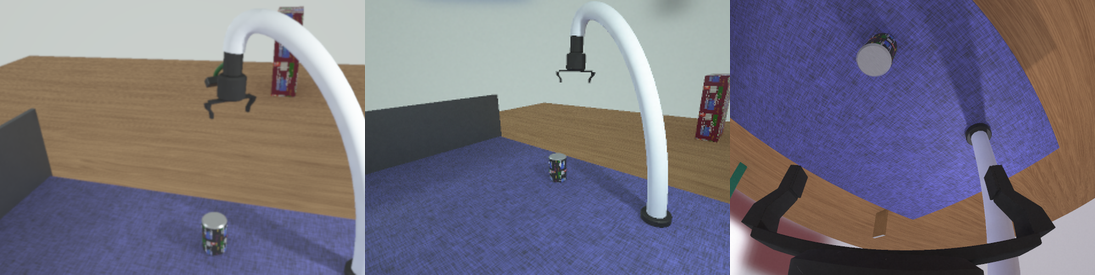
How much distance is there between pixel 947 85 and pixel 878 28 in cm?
23.9

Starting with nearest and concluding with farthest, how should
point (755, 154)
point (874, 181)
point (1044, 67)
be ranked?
point (874, 181) < point (1044, 67) < point (755, 154)

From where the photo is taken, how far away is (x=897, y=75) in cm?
48.4

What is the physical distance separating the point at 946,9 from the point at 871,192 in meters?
0.839

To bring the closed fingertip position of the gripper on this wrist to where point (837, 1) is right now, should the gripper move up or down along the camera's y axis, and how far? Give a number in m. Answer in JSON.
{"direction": "up", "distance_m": 0.343}

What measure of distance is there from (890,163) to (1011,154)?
19.22 inches

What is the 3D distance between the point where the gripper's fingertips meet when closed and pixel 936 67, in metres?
0.422

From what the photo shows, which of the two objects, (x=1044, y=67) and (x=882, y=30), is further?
(x=1044, y=67)

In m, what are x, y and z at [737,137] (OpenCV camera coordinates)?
(-2.147, 0.003, 1.585)

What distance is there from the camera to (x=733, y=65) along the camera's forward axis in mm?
426

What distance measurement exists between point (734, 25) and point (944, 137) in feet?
2.734

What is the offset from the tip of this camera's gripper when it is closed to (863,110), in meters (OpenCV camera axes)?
(-0.141, -0.102, 0.468)

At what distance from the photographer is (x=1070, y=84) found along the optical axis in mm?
1026

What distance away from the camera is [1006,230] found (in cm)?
28.9

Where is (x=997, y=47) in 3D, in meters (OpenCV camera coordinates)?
(0.219, -0.230, 0.409)

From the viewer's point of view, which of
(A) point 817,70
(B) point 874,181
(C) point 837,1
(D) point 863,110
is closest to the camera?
(C) point 837,1

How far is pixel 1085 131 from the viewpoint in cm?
131.6

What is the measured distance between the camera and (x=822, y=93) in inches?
20.61

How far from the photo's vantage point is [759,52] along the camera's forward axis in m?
0.412

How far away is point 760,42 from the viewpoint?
39.0 centimetres

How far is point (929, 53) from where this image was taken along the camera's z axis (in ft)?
1.436

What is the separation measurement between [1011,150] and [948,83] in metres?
0.390

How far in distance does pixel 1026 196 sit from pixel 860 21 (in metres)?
2.654

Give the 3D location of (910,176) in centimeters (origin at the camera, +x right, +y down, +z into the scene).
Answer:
(-0.9, 16.8, 79.4)

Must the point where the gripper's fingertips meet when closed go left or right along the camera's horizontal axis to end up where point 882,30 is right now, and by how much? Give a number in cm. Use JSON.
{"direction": "left", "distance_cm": 6.0}

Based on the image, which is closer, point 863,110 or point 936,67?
point 936,67
